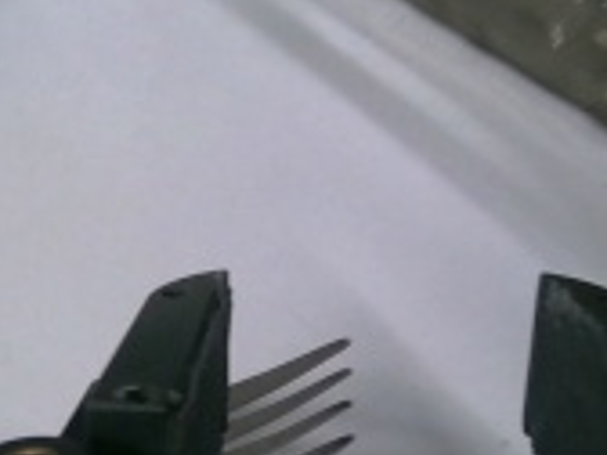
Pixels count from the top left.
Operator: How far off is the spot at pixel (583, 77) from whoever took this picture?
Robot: about 15.6 centimetres
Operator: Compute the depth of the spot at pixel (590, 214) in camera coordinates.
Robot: about 15.2 centimetres
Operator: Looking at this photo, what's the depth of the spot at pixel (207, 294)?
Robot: about 9.2 centimetres
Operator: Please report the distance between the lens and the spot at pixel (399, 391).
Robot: about 14.2 centimetres
